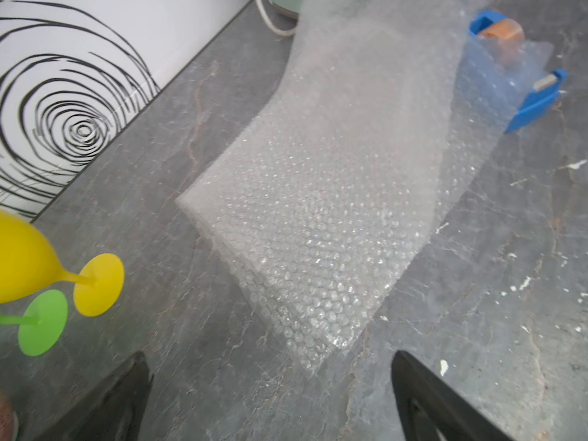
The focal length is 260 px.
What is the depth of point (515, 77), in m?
0.253
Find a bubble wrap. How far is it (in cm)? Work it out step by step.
Location: (321, 201)
Opposite edges: (276, 92), (449, 208)
Size in the image = sqrt((449 - 276)^2 + (208 - 92)^2) = 208 px
Actual size: about 25.5 cm
Distance from the camera = focal length * actual size / size in the image = 260 * 25.5 / 208 = 31.9 cm
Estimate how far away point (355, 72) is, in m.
0.347
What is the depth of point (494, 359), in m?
0.206
